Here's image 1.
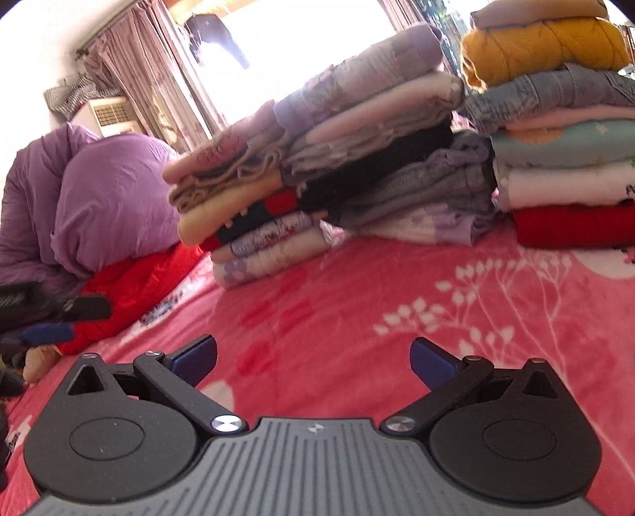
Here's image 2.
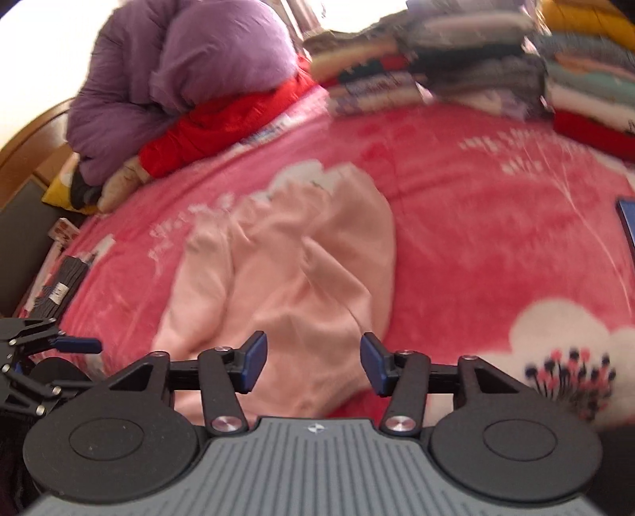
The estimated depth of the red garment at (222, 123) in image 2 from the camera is 698 mm.
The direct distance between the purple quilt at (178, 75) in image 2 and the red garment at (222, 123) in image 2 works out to 192 mm.
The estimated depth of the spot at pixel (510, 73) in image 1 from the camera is 170 mm.
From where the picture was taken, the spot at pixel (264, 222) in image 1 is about 438 mm away.
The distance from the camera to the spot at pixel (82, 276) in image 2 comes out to 531 mm.
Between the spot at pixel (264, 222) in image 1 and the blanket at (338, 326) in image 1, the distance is 216 mm.
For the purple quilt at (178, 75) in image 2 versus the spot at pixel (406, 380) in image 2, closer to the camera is the spot at pixel (406, 380) in image 2.
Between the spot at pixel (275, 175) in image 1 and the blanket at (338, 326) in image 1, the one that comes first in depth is the blanket at (338, 326) in image 1.
